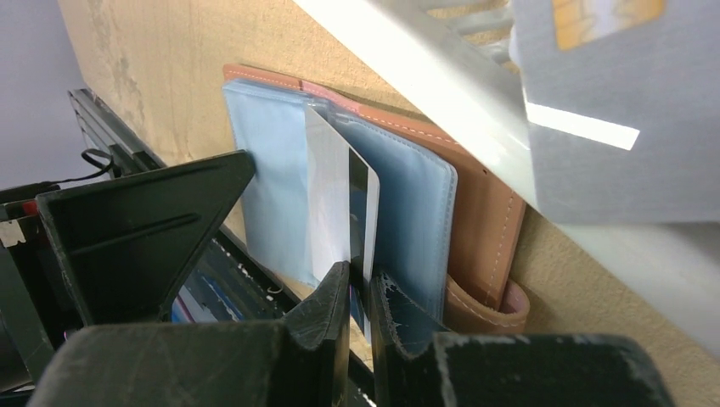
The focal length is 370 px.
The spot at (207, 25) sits 0.20 m from the camera.
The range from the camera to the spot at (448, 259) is 0.12 m.
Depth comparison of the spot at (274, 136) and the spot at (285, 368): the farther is the spot at (274, 136).
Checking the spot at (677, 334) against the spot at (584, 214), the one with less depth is the spot at (584, 214).
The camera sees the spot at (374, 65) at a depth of 0.07 m.
